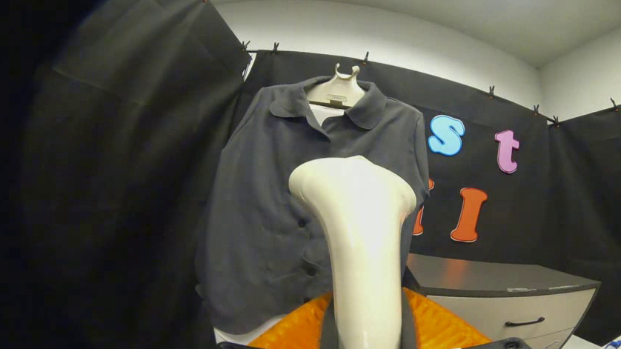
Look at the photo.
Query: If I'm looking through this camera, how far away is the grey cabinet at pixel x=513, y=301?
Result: 0.3m
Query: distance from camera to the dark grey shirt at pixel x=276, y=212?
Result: 0.5m
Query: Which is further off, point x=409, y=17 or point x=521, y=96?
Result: point x=409, y=17
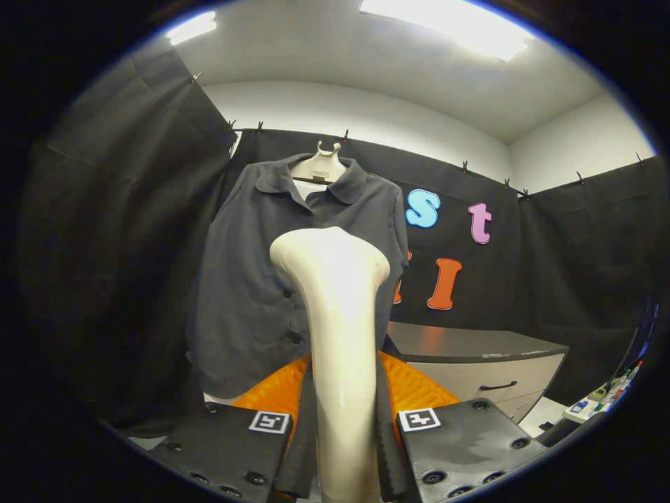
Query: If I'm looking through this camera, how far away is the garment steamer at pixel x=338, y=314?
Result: 0.1m
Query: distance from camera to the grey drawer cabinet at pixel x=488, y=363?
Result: 0.3m
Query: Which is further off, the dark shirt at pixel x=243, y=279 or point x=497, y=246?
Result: point x=497, y=246
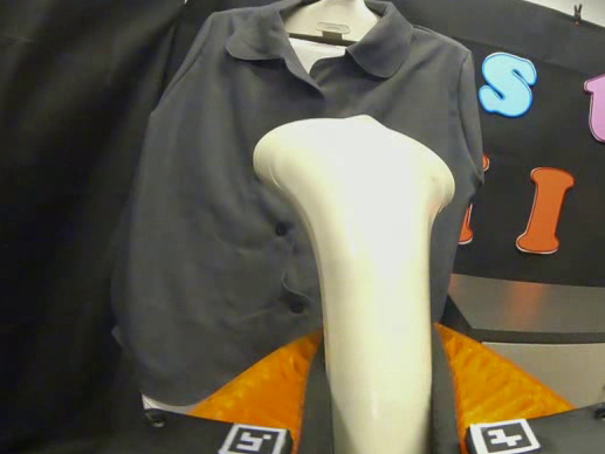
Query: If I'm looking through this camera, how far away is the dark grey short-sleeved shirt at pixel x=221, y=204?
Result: 0.5m
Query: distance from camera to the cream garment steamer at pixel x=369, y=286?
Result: 0.1m
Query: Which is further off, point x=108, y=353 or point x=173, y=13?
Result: point x=173, y=13
